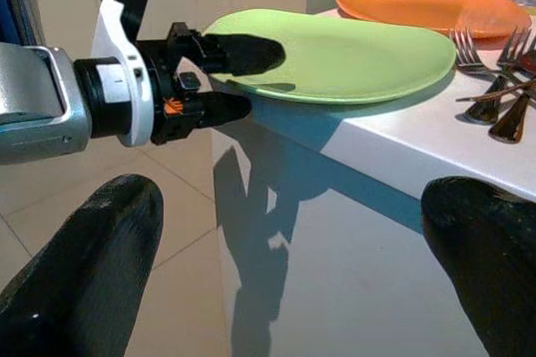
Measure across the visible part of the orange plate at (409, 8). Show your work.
Physical span ≈ 21.3 cm
Edge pixels: (337, 1), (530, 20)
Span in the image = √((530 - 337)² + (20 - 1)²) = 194 px
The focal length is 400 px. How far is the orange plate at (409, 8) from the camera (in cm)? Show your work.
Depth = focal length × physical span / span in the image = 400 × 21.3 / 194 = 43.9 cm
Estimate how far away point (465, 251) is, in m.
0.082
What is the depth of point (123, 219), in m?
0.078
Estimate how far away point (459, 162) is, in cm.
22.0
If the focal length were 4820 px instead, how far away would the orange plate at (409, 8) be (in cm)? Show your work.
Depth = focal length × physical span / span in the image = 4820 × 21.3 / 194 = 529.2 cm
